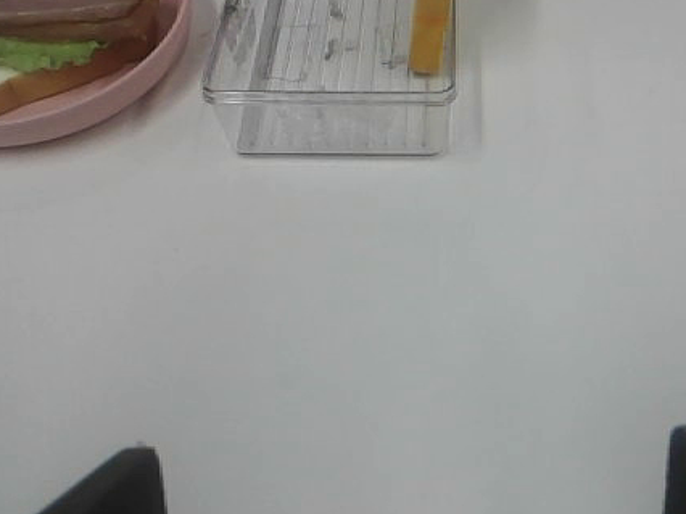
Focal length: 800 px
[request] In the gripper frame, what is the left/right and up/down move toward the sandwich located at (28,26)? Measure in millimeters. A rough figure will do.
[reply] 206 to the left; 45 up
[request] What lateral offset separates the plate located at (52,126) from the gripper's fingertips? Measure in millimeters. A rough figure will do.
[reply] 185 to the left
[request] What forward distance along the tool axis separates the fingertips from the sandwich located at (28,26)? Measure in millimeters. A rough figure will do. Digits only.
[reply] 386
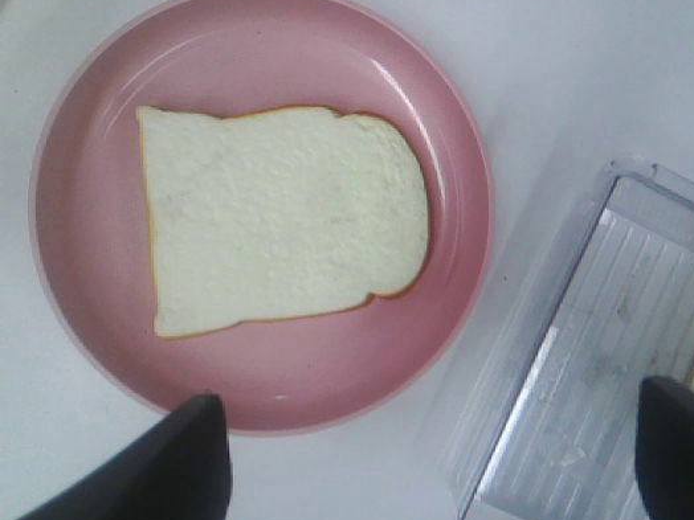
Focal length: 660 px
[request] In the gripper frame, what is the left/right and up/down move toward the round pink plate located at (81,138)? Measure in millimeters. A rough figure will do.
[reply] 151 to the left; 16 up
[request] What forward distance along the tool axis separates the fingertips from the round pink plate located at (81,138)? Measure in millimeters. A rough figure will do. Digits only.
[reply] 205
